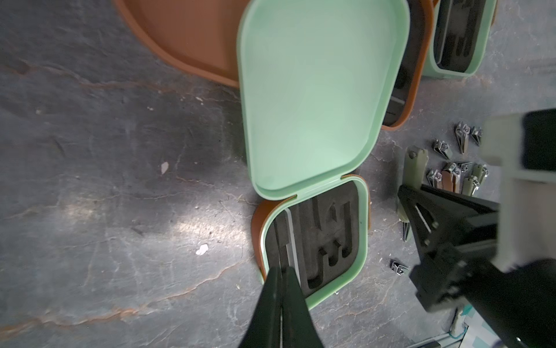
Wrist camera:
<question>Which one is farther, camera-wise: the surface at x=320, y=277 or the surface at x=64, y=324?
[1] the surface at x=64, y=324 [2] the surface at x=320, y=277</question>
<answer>2</answer>
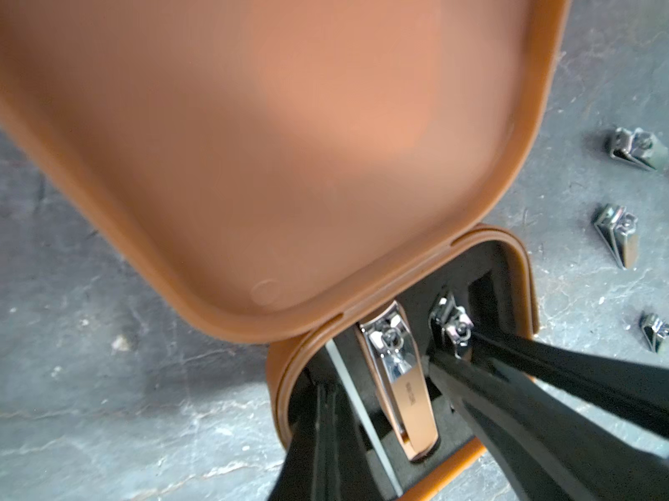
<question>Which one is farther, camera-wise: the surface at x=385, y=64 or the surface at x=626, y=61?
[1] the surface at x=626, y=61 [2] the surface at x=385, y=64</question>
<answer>1</answer>
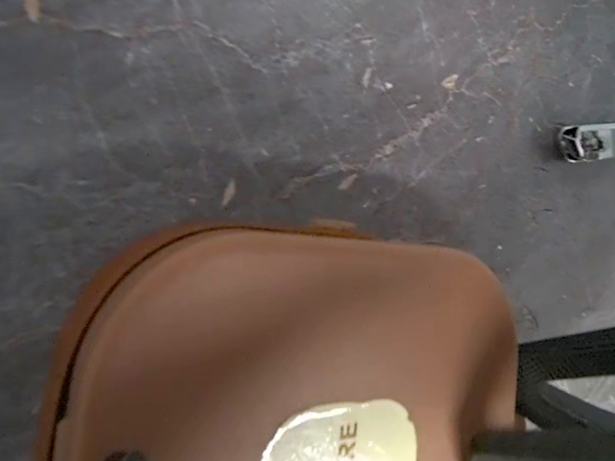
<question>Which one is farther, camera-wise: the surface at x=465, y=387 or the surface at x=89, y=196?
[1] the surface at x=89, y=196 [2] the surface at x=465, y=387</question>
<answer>2</answer>
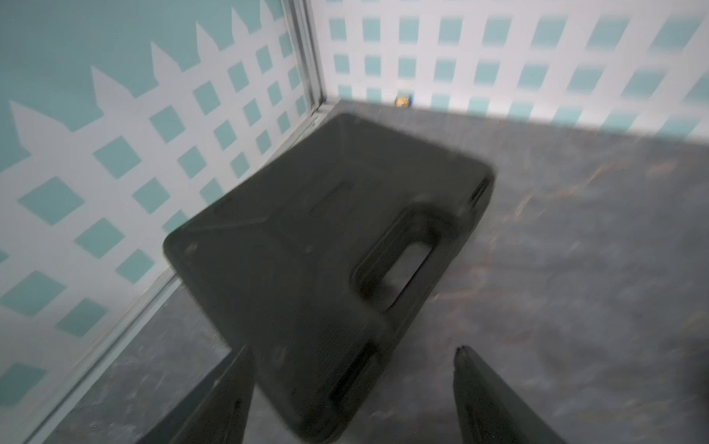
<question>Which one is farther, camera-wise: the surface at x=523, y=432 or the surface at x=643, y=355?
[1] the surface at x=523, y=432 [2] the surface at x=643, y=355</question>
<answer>2</answer>
